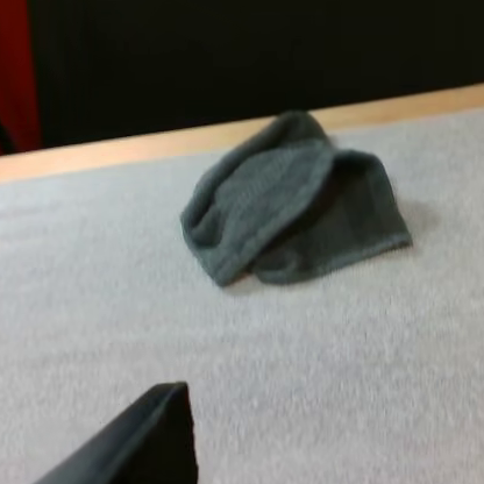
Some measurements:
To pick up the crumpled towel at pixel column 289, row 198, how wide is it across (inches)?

It measures about 6.9 in.

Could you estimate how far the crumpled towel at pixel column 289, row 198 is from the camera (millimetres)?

Approximately 559 mm.

